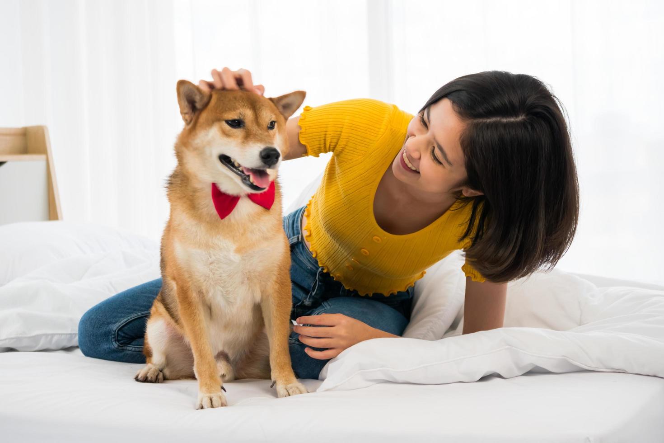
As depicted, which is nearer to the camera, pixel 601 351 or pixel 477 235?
pixel 601 351

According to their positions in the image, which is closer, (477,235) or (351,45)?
(477,235)

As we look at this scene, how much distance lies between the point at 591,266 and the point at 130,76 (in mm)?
3384

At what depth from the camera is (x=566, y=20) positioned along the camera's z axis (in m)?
2.84

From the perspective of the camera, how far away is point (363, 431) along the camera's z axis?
928mm

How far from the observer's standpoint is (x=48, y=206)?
3.36 m

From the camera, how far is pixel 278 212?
1.29 m

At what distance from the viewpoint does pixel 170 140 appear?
13.5 ft

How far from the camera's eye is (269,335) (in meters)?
1.28

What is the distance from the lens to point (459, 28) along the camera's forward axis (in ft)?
10.3

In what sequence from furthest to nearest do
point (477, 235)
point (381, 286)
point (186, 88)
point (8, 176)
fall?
1. point (8, 176)
2. point (381, 286)
3. point (477, 235)
4. point (186, 88)

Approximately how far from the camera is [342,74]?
3.52 m

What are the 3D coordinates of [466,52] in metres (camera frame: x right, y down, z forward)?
(0.77, -0.96, 3.12)

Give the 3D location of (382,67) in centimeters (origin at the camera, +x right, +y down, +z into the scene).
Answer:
(32, -97, 345)

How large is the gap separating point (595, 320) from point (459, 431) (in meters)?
0.74

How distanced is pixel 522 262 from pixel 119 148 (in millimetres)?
3591

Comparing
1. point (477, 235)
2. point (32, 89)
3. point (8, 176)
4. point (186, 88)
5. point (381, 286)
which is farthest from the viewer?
point (32, 89)

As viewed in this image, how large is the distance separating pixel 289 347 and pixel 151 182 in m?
3.13

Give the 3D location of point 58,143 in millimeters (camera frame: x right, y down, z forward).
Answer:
(-2123, -609, 4254)

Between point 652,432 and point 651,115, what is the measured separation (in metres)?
2.15

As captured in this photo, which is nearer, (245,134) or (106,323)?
(245,134)

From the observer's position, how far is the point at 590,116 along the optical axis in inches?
112

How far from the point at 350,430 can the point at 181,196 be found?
65 centimetres
